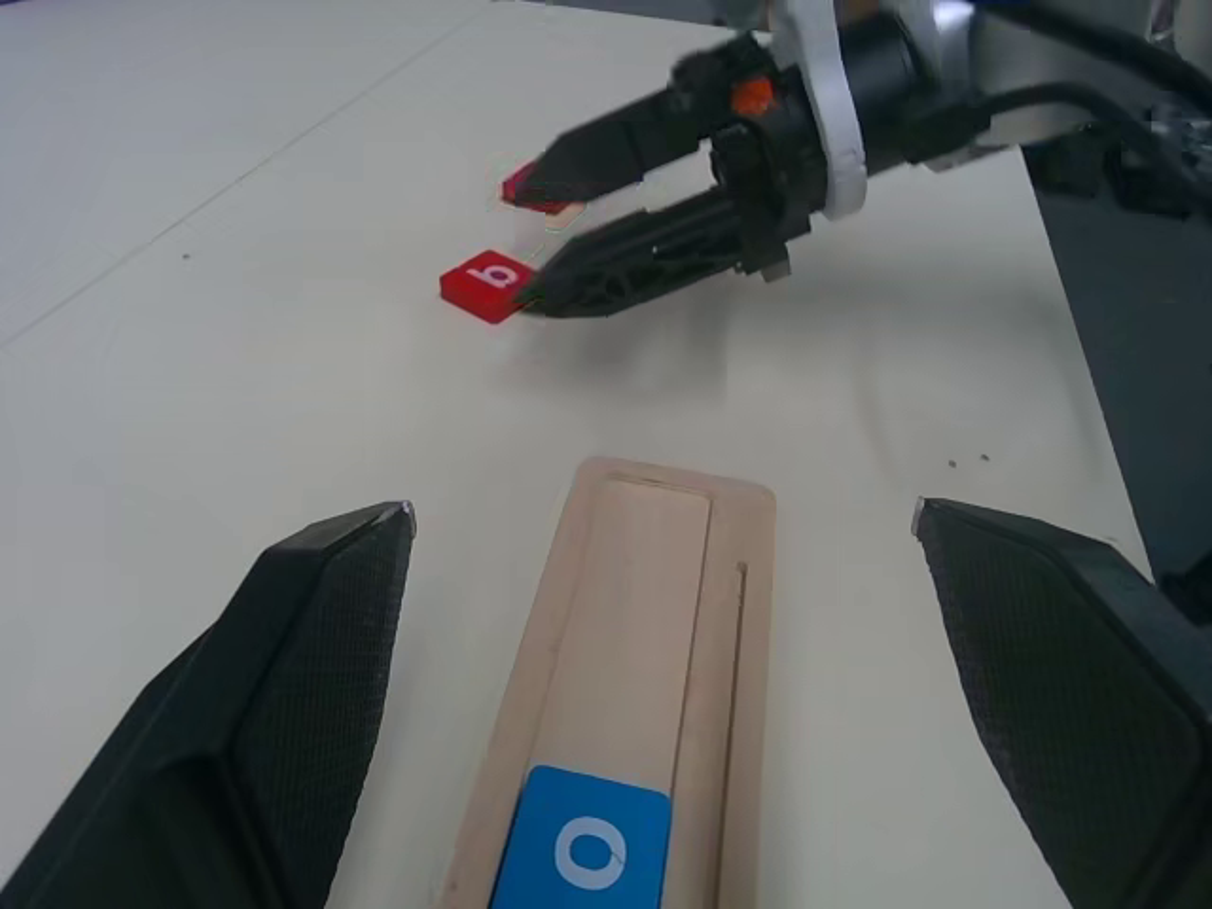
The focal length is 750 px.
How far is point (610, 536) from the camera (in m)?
0.23
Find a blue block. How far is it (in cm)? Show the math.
Pixel: (588, 843)
Endpoints: (510, 836), (666, 858)
Span in the image = √((666 - 510)² + (858 - 836)²) = 158 px
True span ≈ 3.4 cm
Distance from the camera = focal length × true span / span in the image = 750 × 3.4 / 158 = 16.1 cm
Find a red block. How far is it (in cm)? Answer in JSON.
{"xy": [485, 285], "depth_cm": 29.0}
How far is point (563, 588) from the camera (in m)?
0.21
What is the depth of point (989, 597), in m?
0.09
